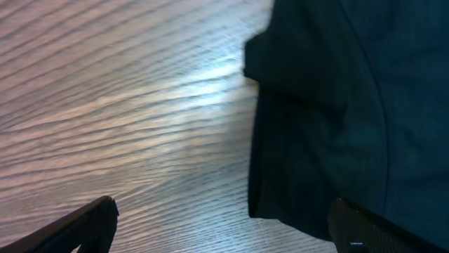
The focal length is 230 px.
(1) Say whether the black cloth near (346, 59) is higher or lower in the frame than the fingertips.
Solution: Higher.
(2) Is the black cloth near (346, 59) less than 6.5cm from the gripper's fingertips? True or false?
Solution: False.
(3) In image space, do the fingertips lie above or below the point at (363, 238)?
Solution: Above.
